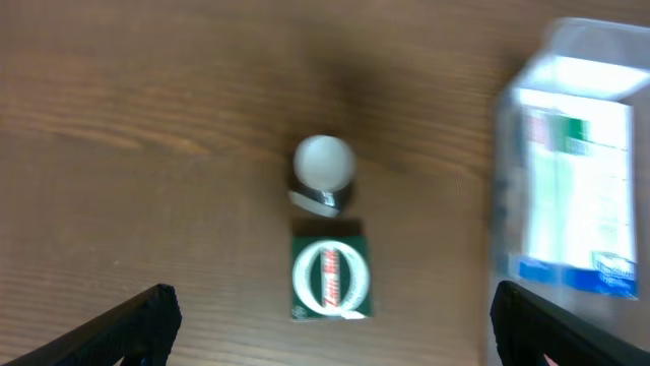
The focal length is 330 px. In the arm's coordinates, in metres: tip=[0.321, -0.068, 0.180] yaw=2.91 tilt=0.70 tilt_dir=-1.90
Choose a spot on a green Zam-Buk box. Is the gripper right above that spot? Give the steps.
Green Zam-Buk box: at (330, 269)
Going straight down, the gripper lands at: (307, 278)
Offset right in the picture ~ 0.018 m
Offset up in the picture ~ 0.007 m
Picture right, in the arm's axes = (cos(yaw), sin(yaw)) = (cos(2.91), sin(2.91)) = (-0.973, 0.230)
Picture up, in the arm's axes = (-sin(yaw), cos(yaw)) = (-0.230, -0.973)
Move = offset right * picture right + offset up * picture up = 0.018 * (-0.973, 0.230) + 0.007 * (-0.230, -0.973) = (-0.019, -0.003) m
Goal = tip + move = (0.321, -0.068) + (-0.019, -0.003) = (0.302, -0.071) m
Length of the move = sqrt((-0.019)**2 + (-0.003)**2) = 0.019 m
Lined up (within 0.02 m)? 0.019 < 0.02, so yes
